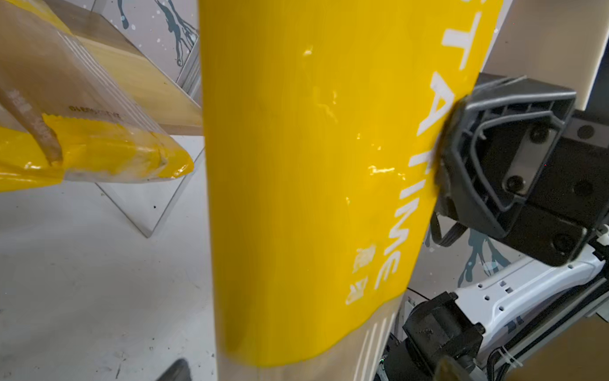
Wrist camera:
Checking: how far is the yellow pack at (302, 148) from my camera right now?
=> 6.1 centimetres.
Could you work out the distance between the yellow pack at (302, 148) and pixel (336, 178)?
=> 1.1 centimetres.
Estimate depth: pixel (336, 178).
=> 6.7 centimetres.
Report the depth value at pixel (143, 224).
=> 38.3 centimetres.
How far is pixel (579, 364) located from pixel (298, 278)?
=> 89.8 centimetres.
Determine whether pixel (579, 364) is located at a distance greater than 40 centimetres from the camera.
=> Yes.
